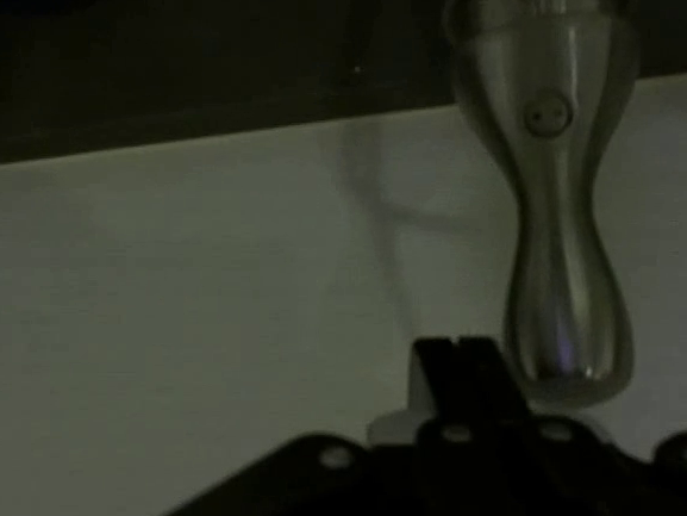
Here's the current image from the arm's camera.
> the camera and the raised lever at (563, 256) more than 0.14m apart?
Yes
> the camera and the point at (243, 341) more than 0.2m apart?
Yes
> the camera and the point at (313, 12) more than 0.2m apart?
Yes
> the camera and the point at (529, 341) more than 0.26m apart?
No
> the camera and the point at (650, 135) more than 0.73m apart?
No
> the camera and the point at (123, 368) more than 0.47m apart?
No
